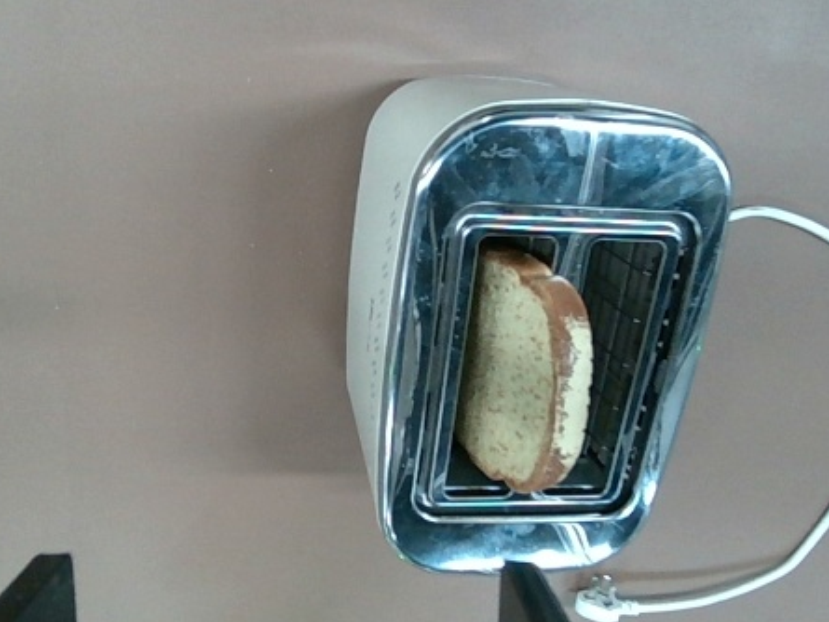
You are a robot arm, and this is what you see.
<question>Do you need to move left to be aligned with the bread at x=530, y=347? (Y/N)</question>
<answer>N</answer>
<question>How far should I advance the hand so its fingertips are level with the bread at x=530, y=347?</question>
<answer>15.3 centimetres</answer>
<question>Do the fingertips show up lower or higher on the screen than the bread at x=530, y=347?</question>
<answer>lower</answer>
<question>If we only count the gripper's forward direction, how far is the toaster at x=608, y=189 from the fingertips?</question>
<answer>15.9 centimetres</answer>
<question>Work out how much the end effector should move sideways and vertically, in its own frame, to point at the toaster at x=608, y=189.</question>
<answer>12.8 centimetres right; 9.5 centimetres up</answer>
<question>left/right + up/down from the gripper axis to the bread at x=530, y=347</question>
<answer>9.4 centimetres right; 2.7 centimetres up</answer>
